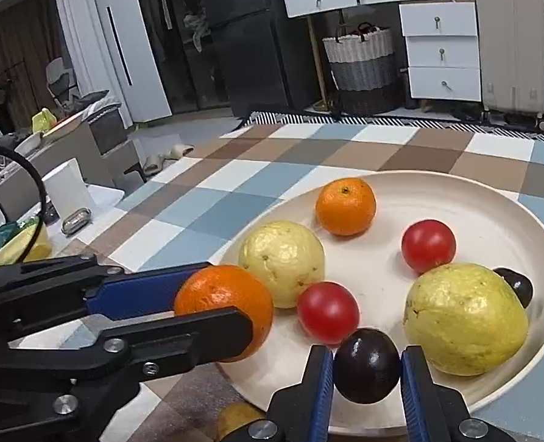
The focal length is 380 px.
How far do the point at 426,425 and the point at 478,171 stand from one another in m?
0.279

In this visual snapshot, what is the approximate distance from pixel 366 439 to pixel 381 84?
6.563 ft

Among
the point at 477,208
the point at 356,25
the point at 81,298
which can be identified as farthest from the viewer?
the point at 356,25

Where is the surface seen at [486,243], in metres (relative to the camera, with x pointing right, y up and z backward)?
(0.131, -0.012, -0.203)

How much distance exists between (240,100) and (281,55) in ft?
1.945

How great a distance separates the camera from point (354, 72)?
187.4cm

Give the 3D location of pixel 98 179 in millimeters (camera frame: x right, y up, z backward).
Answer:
(-704, 178, -1380)

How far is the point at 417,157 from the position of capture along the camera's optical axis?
33.8 centimetres

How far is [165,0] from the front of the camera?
9.012 ft

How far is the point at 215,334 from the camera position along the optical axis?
0.412 feet

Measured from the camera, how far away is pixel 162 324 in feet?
0.385

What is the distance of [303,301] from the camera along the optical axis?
0.178 metres

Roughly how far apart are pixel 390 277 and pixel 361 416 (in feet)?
0.297

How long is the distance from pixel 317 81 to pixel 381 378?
2.502 metres

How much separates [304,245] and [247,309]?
2.43 inches

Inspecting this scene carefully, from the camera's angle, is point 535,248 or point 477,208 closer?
point 535,248

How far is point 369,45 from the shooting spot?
176.0cm

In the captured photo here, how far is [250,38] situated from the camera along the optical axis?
2276 mm

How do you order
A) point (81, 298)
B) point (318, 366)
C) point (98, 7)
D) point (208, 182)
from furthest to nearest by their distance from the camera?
point (98, 7) → point (208, 182) → point (81, 298) → point (318, 366)

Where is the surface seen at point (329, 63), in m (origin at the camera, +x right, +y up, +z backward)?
(0.283, 0.903, -1.978)

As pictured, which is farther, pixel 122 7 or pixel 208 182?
pixel 122 7

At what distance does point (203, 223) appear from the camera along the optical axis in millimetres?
347

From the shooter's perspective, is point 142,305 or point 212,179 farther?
point 212,179
